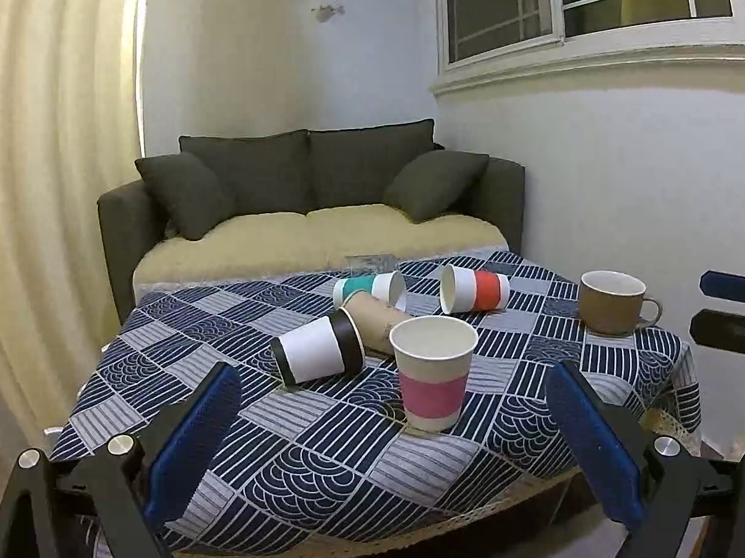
Quick check: how far is the dark sofa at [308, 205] from the brown mug at [614, 302]? I need it in inches. Round it. Answer in a sentence.
Between the dark sofa and the brown mug, the distance is 50 inches.
Is the pink-banded cup small enough across to fit a 4 inches opening? Answer yes or no.
Yes
